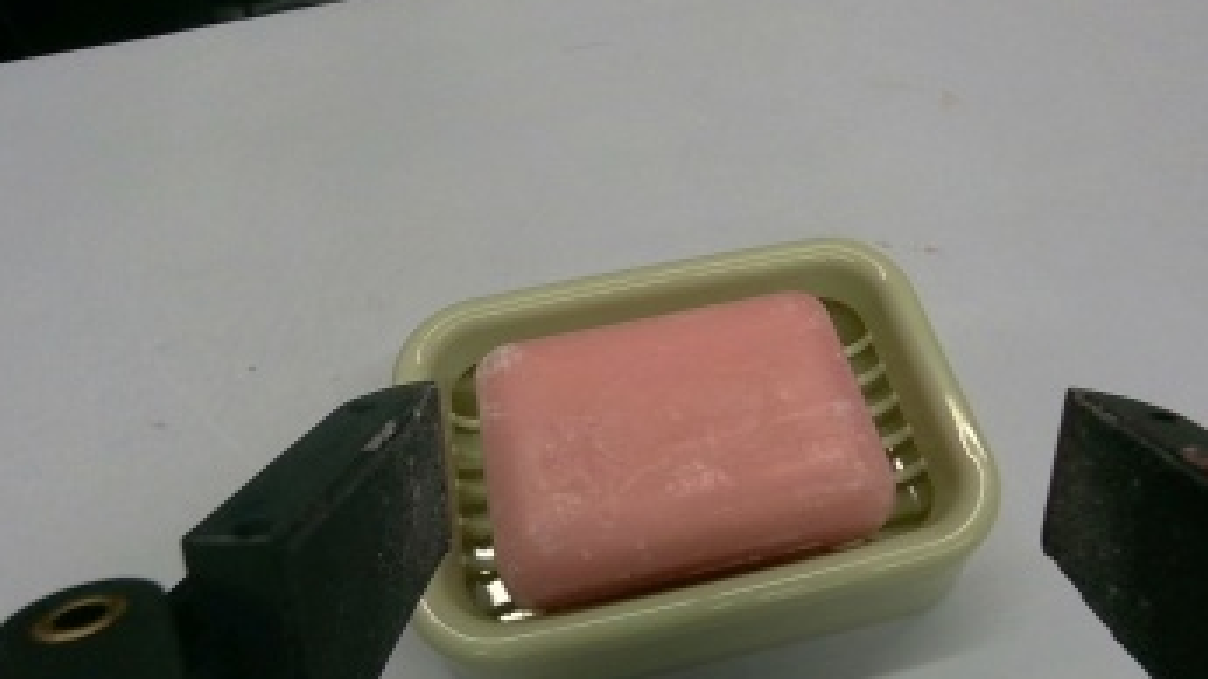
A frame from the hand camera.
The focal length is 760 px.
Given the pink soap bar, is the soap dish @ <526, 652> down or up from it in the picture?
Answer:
Down.
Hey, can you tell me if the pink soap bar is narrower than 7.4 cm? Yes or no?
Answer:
Yes.
